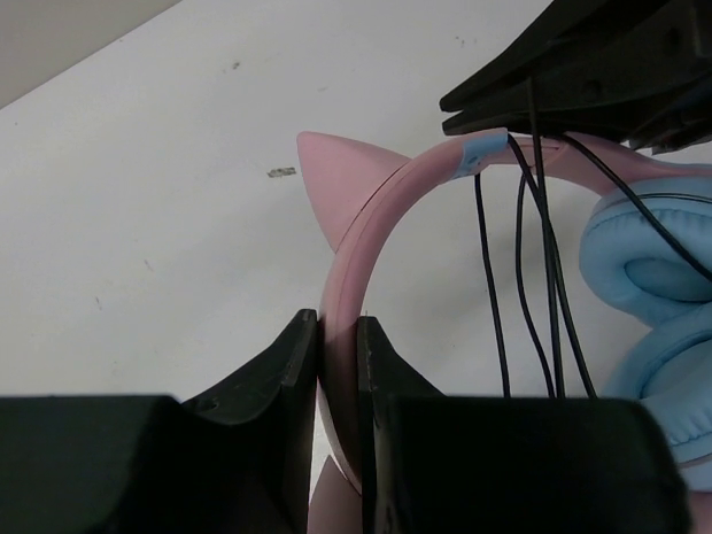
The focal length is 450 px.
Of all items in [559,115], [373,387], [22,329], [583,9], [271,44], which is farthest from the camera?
[271,44]

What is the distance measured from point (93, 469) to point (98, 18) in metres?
0.689

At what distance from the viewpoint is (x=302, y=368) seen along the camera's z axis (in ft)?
0.323

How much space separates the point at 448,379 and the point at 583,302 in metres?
0.145

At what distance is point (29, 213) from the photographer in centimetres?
52.0

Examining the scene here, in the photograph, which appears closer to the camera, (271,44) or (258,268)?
(258,268)

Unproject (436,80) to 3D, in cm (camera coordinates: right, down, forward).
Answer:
(9.2, -21.1, 51.1)

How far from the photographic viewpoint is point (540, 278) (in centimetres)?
42.5

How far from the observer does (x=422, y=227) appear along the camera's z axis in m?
0.456

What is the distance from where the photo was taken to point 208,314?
1.489 feet

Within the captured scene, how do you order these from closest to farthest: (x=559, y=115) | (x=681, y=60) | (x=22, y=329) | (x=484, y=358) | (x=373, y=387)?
(x=373, y=387)
(x=681, y=60)
(x=559, y=115)
(x=484, y=358)
(x=22, y=329)

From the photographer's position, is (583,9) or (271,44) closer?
(583,9)

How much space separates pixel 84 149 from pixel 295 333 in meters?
0.542

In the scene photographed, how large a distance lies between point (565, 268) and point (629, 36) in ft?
1.063

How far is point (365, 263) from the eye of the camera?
0.462ft

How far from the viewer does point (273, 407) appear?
72mm

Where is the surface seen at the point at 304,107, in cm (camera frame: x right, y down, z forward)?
(-5.9, -18.4, 52.1)

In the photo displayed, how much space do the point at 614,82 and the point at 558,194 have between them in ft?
1.092

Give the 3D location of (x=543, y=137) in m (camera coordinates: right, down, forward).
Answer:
(0.077, -0.053, 0.185)

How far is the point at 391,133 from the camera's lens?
1.628ft

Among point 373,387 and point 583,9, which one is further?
point 583,9

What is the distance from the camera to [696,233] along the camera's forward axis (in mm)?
177

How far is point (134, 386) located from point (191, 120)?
0.307 meters
